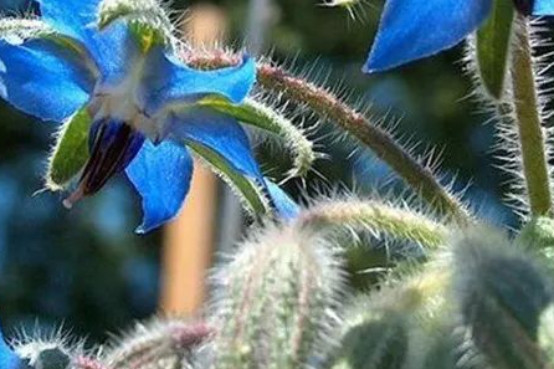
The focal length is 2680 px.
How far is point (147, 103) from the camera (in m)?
0.173
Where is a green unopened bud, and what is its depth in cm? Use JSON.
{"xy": [268, 328], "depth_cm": 14.9}
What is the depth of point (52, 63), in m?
0.175
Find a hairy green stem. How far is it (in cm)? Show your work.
Pixel: (364, 137)
Opposite edges: (265, 62), (466, 211)
Apparent span = √((466 - 265)² + (211 - 62)²) = 250 px
True span ≈ 1.6 cm
Depth = focal length · true span / apparent span = 2680 · 1.6 / 250 = 17.2 cm
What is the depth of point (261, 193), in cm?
17.7
